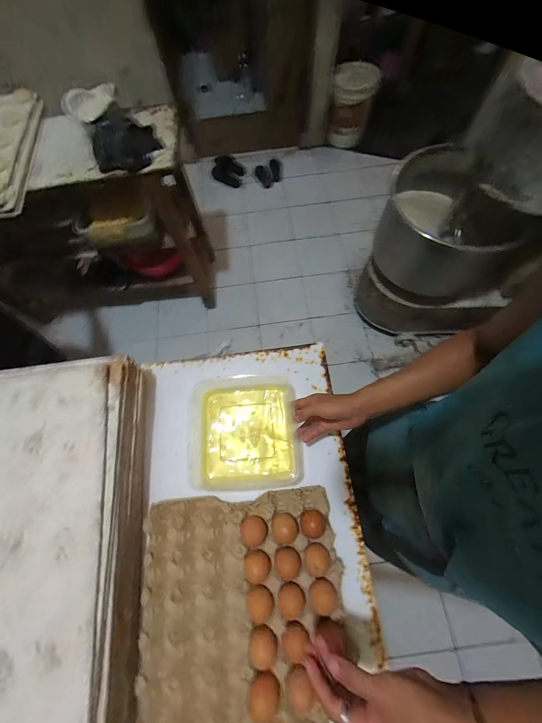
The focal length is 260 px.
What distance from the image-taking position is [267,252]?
1.621 m

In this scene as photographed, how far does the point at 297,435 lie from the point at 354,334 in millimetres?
1055

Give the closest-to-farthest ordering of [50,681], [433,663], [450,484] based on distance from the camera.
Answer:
[450,484] < [50,681] < [433,663]

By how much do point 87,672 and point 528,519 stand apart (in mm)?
544

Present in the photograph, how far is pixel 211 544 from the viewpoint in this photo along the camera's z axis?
0.446 metres

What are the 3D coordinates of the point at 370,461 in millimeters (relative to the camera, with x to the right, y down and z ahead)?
(218, 218, 573)

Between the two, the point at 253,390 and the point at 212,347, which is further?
the point at 212,347

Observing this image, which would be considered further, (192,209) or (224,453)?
(192,209)

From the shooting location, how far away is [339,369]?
1418 mm

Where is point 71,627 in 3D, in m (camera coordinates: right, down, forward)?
(-0.278, 0.370, 0.365)

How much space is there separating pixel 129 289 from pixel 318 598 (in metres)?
1.541

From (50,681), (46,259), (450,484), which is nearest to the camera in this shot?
(450,484)

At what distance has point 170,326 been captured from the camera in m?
1.505

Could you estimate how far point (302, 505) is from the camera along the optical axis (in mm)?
461

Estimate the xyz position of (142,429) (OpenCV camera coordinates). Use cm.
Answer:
(-26.3, 13.9, 53.4)

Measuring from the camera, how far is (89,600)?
1.238ft

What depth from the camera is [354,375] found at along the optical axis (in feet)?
4.594

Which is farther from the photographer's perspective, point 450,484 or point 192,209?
point 192,209

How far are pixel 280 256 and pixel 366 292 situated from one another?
0.617 metres

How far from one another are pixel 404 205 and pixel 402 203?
1.1 cm

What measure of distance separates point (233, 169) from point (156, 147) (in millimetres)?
1185

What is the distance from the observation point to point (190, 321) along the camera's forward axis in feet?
5.052

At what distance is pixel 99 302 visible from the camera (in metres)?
1.493
